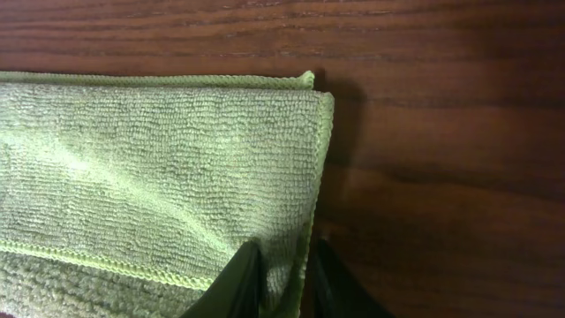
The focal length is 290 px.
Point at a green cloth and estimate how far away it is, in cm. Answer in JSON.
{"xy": [161, 167], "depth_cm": 10.9}
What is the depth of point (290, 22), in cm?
12.1
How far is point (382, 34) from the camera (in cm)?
11.0
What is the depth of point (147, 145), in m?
0.113
